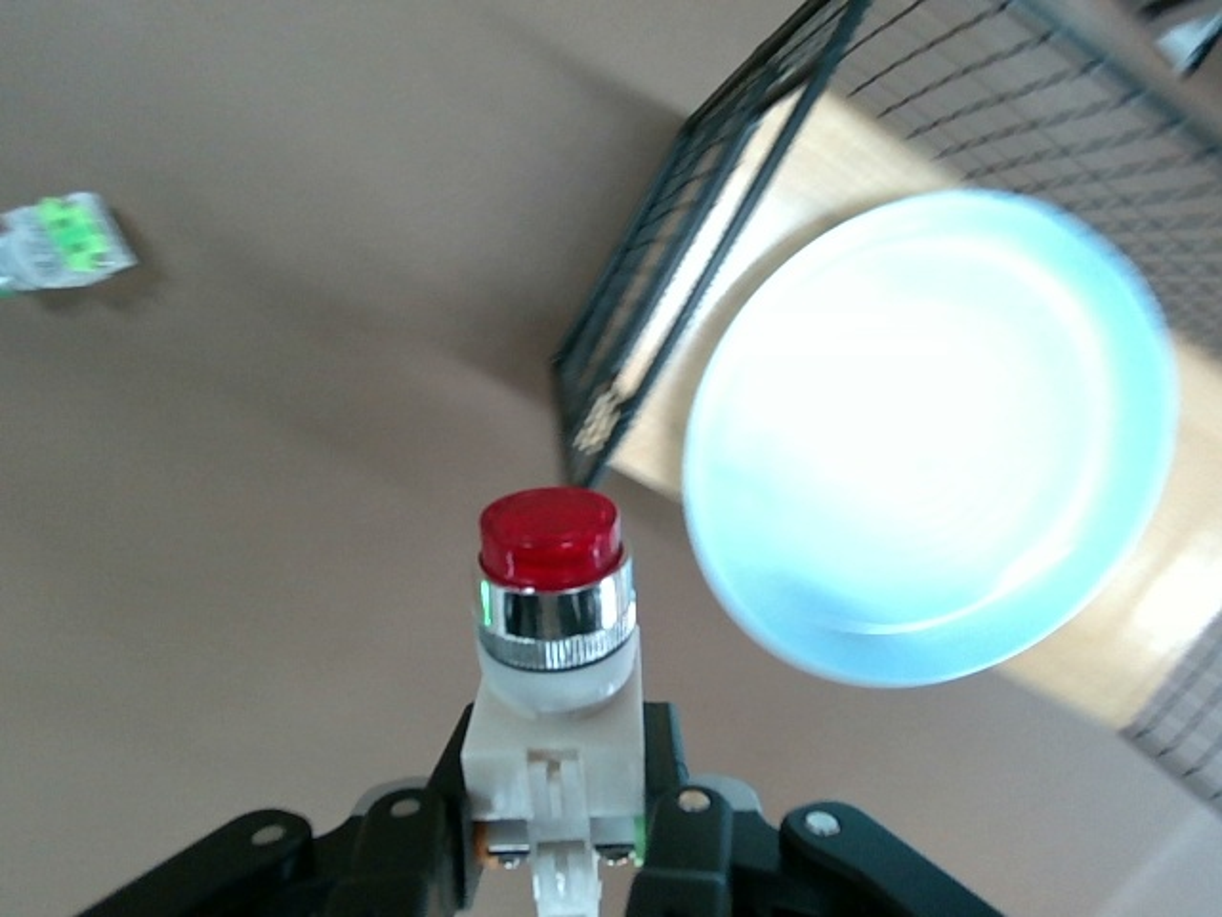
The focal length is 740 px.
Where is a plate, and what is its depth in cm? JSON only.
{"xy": [930, 428], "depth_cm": 29.1}
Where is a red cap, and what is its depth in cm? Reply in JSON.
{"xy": [548, 539], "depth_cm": 11.7}
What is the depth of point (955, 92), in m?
0.41
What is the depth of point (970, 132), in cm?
41.3
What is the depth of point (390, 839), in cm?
10.6
